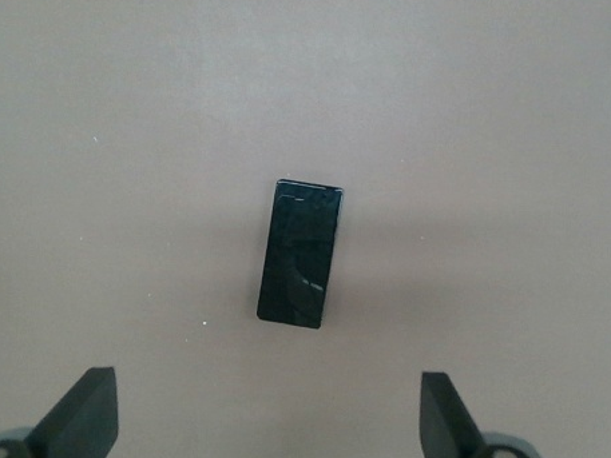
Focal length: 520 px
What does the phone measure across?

2.8 in

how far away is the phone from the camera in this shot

22.0 in

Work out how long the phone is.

6.1 in

